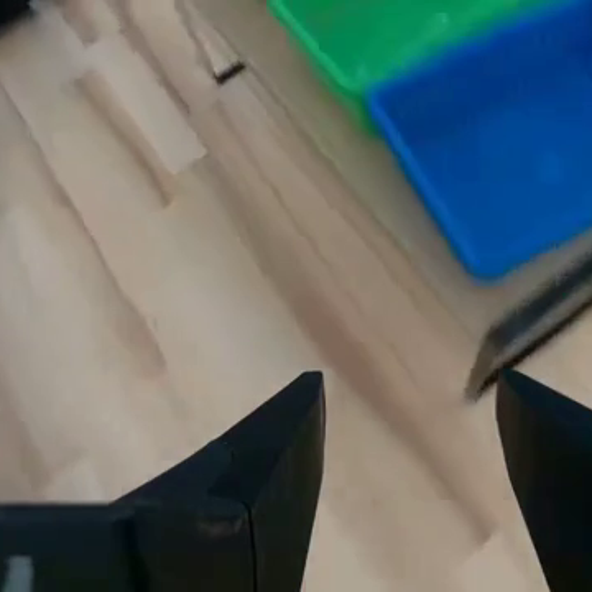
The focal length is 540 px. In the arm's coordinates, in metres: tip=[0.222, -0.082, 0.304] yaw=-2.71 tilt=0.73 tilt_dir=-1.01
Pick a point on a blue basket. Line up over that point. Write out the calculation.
Blue basket: pixel (574, 114)
Going straight down, the gripper lands at: (432, 473)
Gap right in the image ≈ 0.091 m
Gap up in the image ≈ 0.188 m
Image right, in the arm's axes = (cos(yaw), sin(yaw)) = (cos(-2.71), sin(-2.71)) = (-0.908, -0.418)
Image up, in the arm's axes = (-sin(yaw), cos(yaw)) = (0.418, -0.908)
Move = gap right * image right + gap up * image up = 0.091 * (-0.908, -0.418) + 0.188 * (0.418, -0.908) = (-0.004, -0.209) m
Target = tip + move = (0.222, -0.082) + (-0.004, -0.209) = (0.218, -0.291) m
Length of the move = sqrt((-0.004)^2 + (-0.209)^2) = 0.209 m
Already lined up (within 0.02 m)? 0.209 >= 0.02, so no
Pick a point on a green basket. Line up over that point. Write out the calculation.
Green basket: pixel (365, 38)
Going straight down, the gripper lands at: (432, 473)
Gap right in the image ≈ -0.031 m
Gap up in the image ≈ 0.270 m
Image right, in the arm's axes = (cos(yaw), sin(yaw)) = (cos(-2.71), sin(-2.71)) = (-0.908, -0.418)
Image up, in the arm's axes = (-sin(yaw), cos(yaw)) = (0.418, -0.908)
Move = gap right * image right + gap up * image up = -0.031 * (-0.908, -0.418) + 0.270 * (0.418, -0.908) = (0.141, -0.232) m
Target = tip + move = (0.222, -0.082) + (0.141, -0.232) = (0.363, -0.314) m
Length of the move = sqrt(0.141^2 + (-0.232)^2) = 0.271 m
Already lined up (within 0.02 m)? 0.271 >= 0.02, so no
